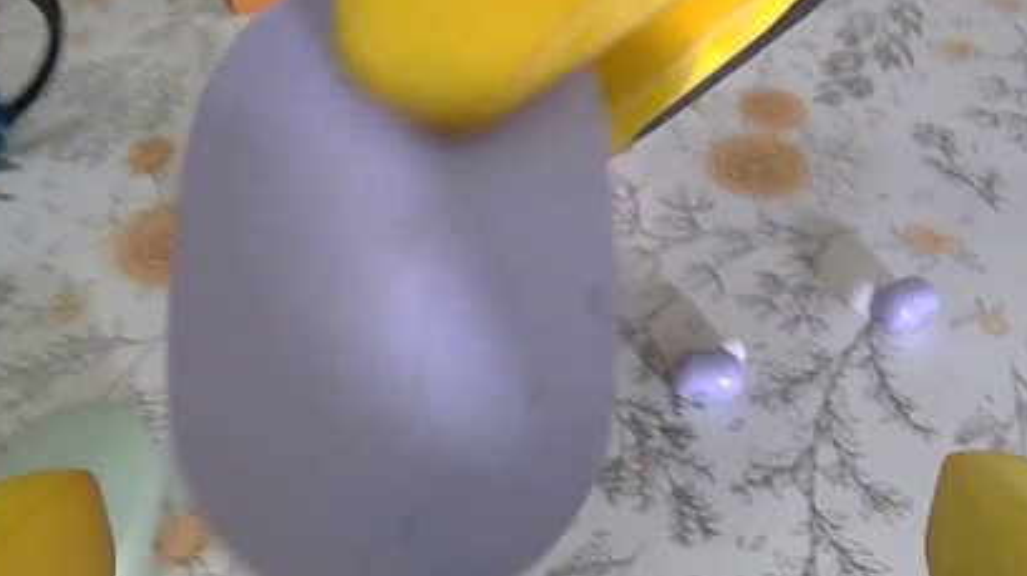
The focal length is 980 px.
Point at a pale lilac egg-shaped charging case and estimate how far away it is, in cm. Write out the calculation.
Pixel: (393, 290)
Edge pixels: (172, 289), (612, 315)
Apparent span = √((612 - 172)² + (315 - 289)²) = 441 px
True span ≈ 3.8 cm
Distance = focal length × true span / apparent span = 980 × 3.8 / 441 = 8.4 cm
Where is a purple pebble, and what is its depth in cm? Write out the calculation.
Pixel: (907, 303)
Edge pixels: (869, 304), (940, 304)
Apparent span = 940 - 869 = 71 px
True span ≈ 2.1 cm
Distance = focal length × true span / apparent span = 980 × 2.1 / 71 = 29.0 cm
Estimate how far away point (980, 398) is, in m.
0.293
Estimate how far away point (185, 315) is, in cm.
8.4
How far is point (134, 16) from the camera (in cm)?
48.2
